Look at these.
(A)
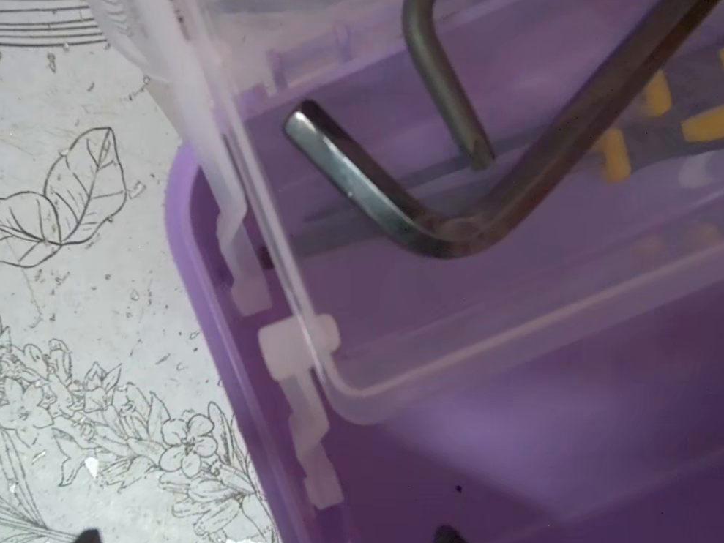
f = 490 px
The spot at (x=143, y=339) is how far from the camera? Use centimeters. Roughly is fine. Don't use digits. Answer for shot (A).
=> seventeen centimetres
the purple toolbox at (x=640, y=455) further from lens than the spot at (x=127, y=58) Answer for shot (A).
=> yep
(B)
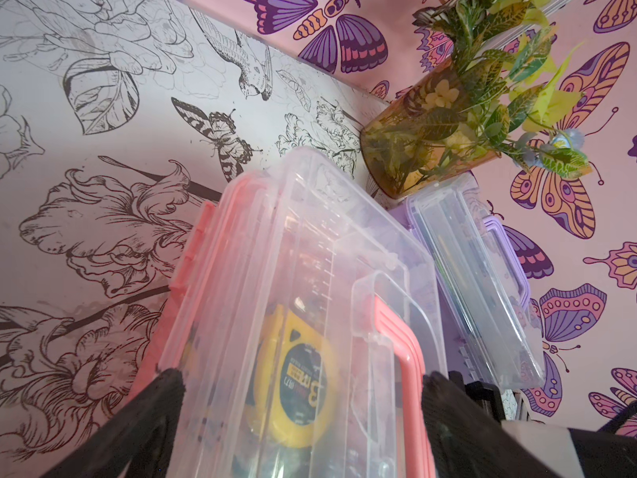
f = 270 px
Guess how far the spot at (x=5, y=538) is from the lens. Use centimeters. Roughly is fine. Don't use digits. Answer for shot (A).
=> sixteen centimetres
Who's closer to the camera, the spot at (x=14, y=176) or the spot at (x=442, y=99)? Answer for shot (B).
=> the spot at (x=14, y=176)
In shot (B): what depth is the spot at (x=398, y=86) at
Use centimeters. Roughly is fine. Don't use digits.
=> sixty-five centimetres
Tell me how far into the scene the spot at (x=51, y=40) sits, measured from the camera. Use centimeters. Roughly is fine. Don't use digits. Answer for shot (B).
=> seventeen centimetres
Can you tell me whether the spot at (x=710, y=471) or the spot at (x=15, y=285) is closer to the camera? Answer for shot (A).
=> the spot at (x=15, y=285)
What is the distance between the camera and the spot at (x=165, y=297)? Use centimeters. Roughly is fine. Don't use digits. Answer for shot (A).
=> seventeen centimetres
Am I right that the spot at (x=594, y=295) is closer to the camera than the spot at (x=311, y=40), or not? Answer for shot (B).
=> nope
